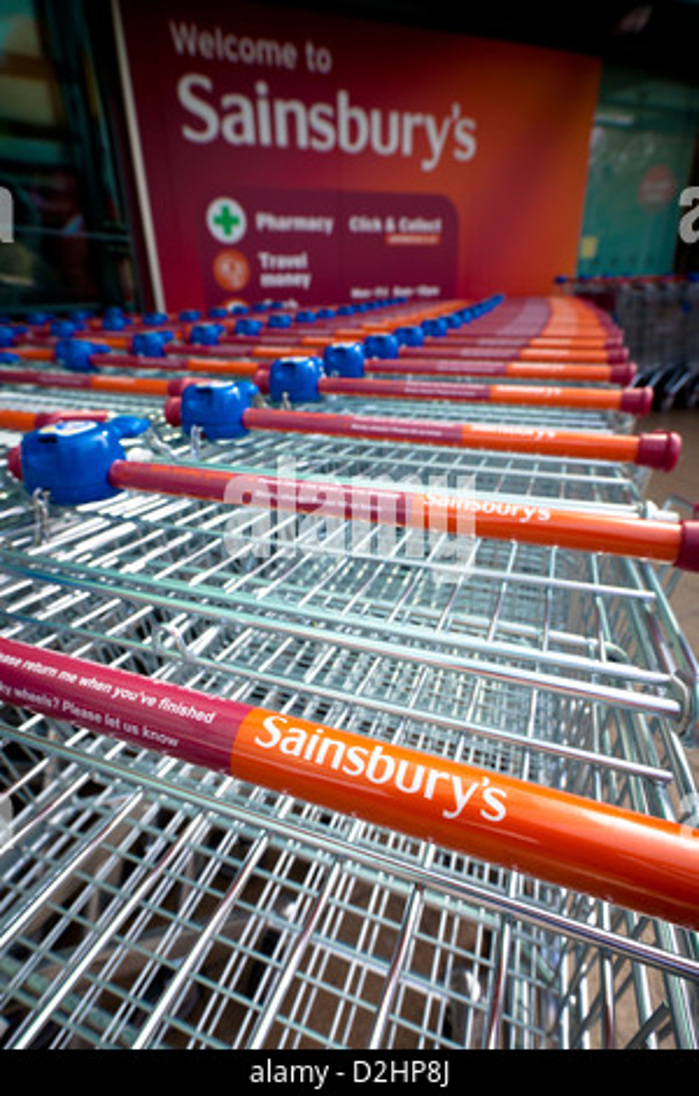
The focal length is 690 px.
Q1. How far is point (572, 819) from where the picture was taken?
1. 14.6 inches 2. 8.6 inches
A1. 2

Q2. please estimate depth for the blue coin lock @ (75, 458)
1. 24.5 inches 2. 16.0 inches
A2. 2

Q3. Which would the camera see as farther away: point (150, 733) or point (667, 542)?
1. point (667, 542) 2. point (150, 733)
A3. 1

Q4. Length of the straight line joining the blue coin lock @ (75, 458) and point (572, 819)?
1. 6.0 inches 2. 12.9 inches
A4. 2

Q5. Point (150, 733) to point (632, 861), how far?
1. 14.5 inches 2. 31.0 inches 3. 66.3 inches 4. 6.8 inches
A5. 4

Q6. Find the distance between point (632, 861) and the camera.
1. 35.8 inches 2. 8.2 inches 3. 17.2 inches
A6. 2

